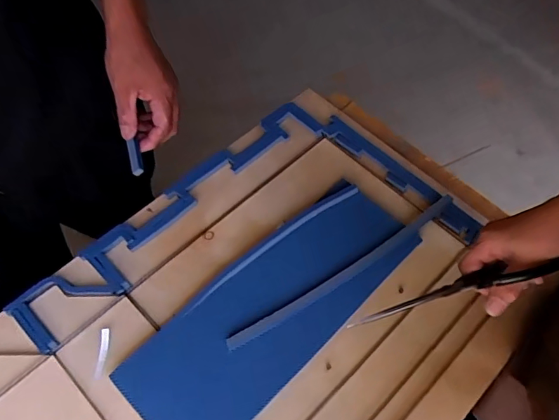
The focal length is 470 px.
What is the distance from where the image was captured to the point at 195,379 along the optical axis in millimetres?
521

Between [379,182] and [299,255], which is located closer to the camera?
[299,255]

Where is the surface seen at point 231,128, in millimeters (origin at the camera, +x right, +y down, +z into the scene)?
(-187, -332, 1990)

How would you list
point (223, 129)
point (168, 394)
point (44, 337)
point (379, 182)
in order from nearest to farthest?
point (168, 394)
point (44, 337)
point (379, 182)
point (223, 129)

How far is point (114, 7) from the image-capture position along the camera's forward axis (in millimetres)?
543

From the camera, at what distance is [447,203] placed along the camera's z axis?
62.5cm

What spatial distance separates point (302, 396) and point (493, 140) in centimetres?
157.1

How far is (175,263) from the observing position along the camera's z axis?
0.62 meters

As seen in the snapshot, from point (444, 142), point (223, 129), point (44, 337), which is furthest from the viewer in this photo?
point (223, 129)

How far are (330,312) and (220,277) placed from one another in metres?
0.14

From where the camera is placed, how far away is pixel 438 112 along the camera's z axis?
1798 millimetres

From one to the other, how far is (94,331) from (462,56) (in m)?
1.90

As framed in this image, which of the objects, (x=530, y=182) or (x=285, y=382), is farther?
(x=530, y=182)

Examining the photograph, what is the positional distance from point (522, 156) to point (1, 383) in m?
1.80

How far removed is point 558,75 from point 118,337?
1.99 meters

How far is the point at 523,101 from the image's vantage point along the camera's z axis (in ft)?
6.00

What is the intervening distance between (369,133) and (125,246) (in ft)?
1.26

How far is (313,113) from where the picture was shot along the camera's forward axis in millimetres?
736

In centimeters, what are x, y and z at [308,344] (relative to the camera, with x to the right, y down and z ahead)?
(3.5, 15.7, 54.4)

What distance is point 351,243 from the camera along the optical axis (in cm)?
60.1

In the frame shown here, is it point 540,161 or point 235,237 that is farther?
point 540,161

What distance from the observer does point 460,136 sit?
1.78 meters

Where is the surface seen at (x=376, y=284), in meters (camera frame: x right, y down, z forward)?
(0.123, 0.093, 0.575)
